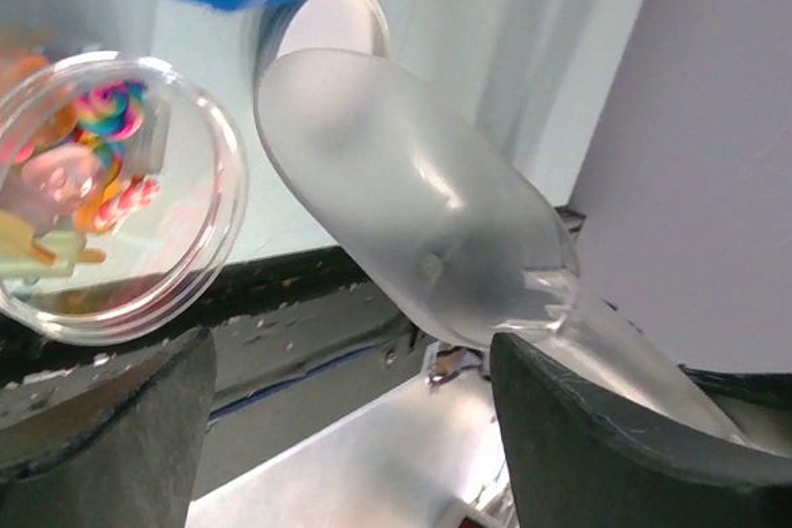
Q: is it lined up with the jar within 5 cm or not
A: No
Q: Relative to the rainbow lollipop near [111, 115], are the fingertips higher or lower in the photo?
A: Lower
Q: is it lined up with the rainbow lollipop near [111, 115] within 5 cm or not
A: No
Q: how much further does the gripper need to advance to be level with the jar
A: 5 cm
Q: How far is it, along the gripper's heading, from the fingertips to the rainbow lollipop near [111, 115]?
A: 7 cm
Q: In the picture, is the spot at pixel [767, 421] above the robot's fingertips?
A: No
